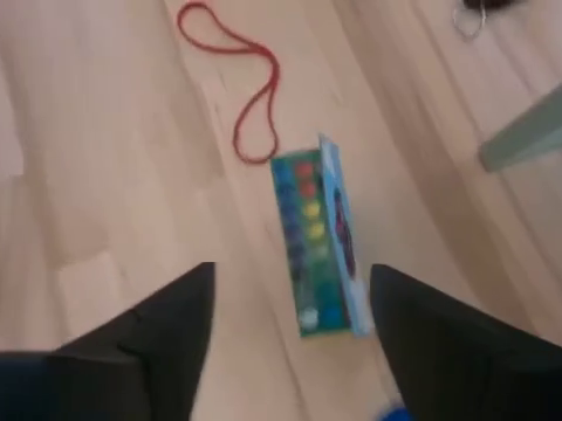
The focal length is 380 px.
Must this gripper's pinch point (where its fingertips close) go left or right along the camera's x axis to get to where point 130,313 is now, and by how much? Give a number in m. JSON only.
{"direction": "left", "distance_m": 0.034}

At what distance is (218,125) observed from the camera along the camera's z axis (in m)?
0.262

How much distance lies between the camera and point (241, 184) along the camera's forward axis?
0.831 ft

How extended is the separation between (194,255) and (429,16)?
226mm

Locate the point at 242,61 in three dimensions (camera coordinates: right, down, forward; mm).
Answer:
(-27, -106, 269)

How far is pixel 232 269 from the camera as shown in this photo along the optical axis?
24.4 centimetres

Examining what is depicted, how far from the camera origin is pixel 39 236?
0.260 meters

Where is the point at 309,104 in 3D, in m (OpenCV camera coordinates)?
(0.019, -0.072, 0.258)

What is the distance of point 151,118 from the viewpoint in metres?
0.268

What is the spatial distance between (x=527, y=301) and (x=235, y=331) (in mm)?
174

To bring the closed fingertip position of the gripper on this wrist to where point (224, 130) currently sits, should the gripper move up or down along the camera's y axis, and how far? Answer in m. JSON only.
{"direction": "up", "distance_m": 0.075}

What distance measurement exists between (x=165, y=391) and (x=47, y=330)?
0.234 meters

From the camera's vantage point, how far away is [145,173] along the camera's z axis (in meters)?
0.261

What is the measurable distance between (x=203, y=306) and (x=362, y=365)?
16.8 centimetres

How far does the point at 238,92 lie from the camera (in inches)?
10.43

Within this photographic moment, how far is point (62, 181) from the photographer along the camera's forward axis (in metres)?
0.266

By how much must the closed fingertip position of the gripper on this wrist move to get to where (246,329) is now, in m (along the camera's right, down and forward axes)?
(-0.027, 0.056, 0.127)

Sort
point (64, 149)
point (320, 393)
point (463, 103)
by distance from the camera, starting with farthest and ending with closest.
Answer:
point (64, 149) > point (463, 103) > point (320, 393)

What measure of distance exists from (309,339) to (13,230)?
22.3 centimetres

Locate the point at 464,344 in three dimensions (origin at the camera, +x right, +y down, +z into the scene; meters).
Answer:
(0.031, 0.023, 0.065)

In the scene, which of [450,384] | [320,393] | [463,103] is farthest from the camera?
[463,103]

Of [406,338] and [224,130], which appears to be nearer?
[406,338]

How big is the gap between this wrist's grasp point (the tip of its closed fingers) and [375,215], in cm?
14.3

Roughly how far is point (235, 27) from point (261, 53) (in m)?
0.030

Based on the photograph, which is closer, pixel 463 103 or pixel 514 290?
pixel 514 290

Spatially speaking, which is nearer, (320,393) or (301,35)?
(320,393)

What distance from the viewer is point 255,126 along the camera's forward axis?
25.9 cm
